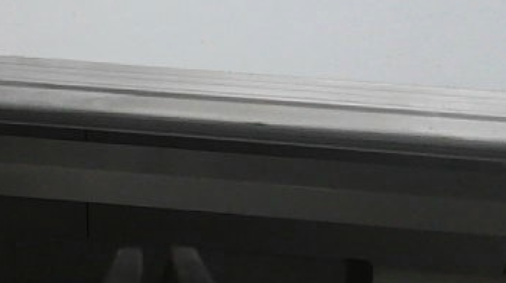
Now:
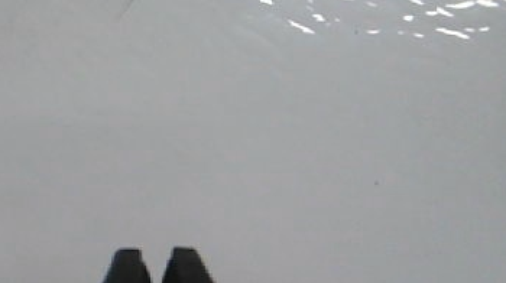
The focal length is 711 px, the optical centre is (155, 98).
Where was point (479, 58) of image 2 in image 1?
out of view
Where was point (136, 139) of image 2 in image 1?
out of view
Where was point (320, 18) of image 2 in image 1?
out of view
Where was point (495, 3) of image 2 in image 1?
out of view
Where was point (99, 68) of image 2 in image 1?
out of view
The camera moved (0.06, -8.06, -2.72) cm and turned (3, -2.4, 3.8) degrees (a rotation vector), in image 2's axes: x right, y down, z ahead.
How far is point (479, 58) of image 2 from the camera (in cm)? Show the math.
In image 1: out of view, so can't triangulate
Depth by eye ≈ 27.7 cm
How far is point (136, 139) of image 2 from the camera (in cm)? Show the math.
In image 1: out of view, so can't triangulate
Depth by eye ≈ 28.4 cm
